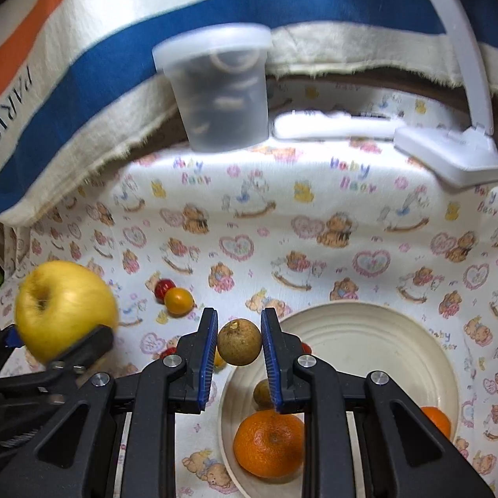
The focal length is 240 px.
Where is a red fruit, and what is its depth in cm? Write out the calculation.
Position in the image: (162, 288)
Opposite edges: (156, 299), (169, 279)
Size in pixels = √((169 − 156)² + (299 − 279)²) = 24 px
Actual size ≈ 2.7 cm
Distance from the camera = focal length × actual size ÷ size in pixels = 240 × 2.7 ÷ 24 = 27.0 cm
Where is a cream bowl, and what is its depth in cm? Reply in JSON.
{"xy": [376, 325], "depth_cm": 18.9}
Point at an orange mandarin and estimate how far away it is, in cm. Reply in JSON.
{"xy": [268, 443], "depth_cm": 11.1}
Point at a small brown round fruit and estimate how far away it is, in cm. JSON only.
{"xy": [239, 342], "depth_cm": 11.5}
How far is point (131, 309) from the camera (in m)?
0.262
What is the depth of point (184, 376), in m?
0.074
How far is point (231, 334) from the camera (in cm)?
11.7
